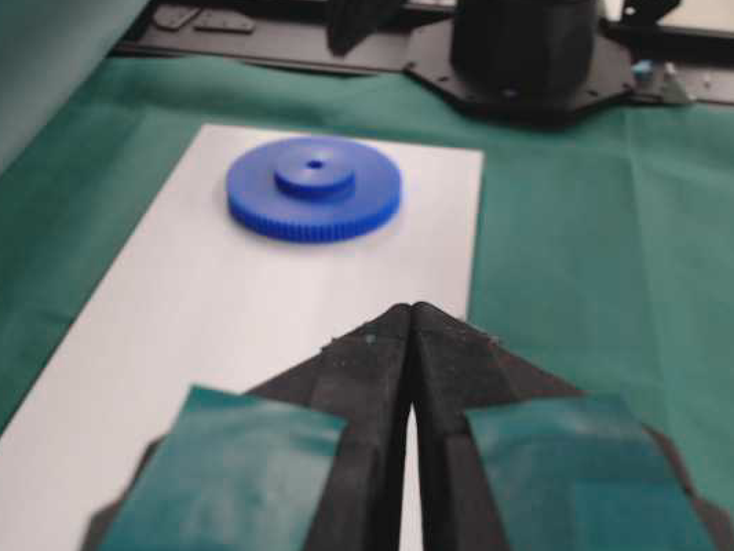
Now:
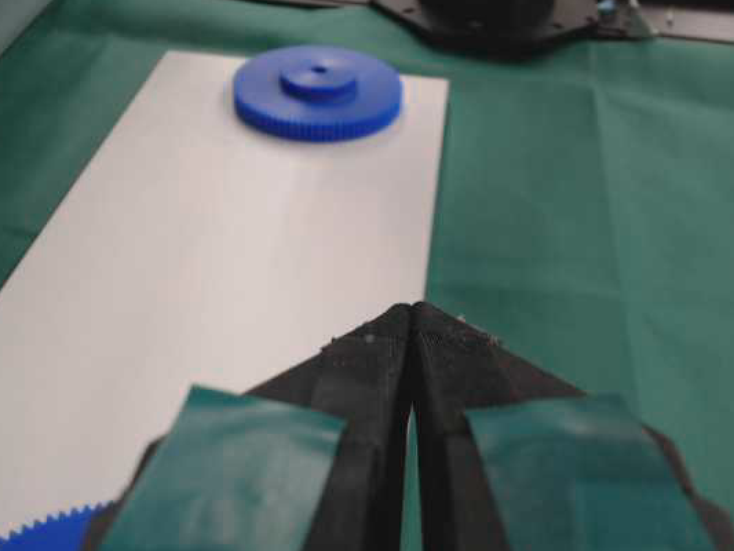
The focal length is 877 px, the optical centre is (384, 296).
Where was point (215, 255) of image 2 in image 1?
[248, 341]
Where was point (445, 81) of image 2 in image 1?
[479, 154]
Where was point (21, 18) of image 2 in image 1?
[61, 92]
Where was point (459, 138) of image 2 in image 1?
[493, 213]
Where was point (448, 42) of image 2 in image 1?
[482, 111]
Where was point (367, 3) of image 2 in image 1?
[401, 71]
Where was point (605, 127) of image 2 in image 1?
[642, 199]
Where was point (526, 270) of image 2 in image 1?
[562, 356]
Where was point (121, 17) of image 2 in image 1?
[159, 89]
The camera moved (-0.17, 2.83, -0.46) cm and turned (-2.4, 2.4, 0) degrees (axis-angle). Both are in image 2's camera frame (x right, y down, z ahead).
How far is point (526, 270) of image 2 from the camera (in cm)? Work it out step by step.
In image 1: (562, 356)
Lens distortion: small
Without the rotation = (562, 356) rotated by (2.4, -2.4, 0) degrees = (524, 319)
Parallax in y = 319 - 270 = 49 px
Pixels from centre = 319 - 296 = 23 px
Depth = (focal length × move down - pixels from centre × move ahead) / parallax = (877 × 2.83 - 23 × (-0.46)) / 49 = (2481.91 - (-10.58)) / 49 = 2492.49 / 49 = 50.9 cm
